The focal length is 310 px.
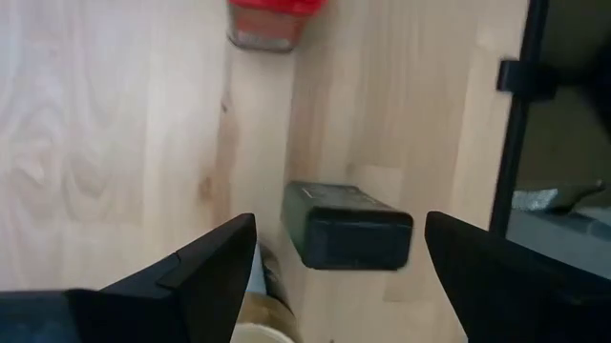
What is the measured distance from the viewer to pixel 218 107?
20.6cm

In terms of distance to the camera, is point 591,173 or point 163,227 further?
point 591,173

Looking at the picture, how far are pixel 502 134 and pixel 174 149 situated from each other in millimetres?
259

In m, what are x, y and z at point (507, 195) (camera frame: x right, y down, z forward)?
(0.172, 0.018, 0.266)

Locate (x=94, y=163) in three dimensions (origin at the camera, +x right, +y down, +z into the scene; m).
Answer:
(-0.136, -0.007, 0.195)

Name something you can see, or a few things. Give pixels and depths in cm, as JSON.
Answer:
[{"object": "black box", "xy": [348, 226], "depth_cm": 14.9}, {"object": "tan jar", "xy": [256, 325], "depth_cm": 11.8}]

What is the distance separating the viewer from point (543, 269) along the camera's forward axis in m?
0.064

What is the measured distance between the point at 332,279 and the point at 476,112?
0.178 metres

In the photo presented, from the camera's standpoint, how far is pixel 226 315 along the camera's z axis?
8.9cm

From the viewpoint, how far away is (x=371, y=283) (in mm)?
251

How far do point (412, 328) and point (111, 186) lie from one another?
0.261m

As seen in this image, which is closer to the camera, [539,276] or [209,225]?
[539,276]

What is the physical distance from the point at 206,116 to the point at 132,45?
0.200ft

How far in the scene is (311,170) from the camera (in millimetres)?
226

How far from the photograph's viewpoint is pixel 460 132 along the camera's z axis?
249mm

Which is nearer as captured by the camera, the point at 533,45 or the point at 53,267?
the point at 53,267

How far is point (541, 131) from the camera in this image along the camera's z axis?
0.260 meters

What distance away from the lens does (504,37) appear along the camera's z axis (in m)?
0.246
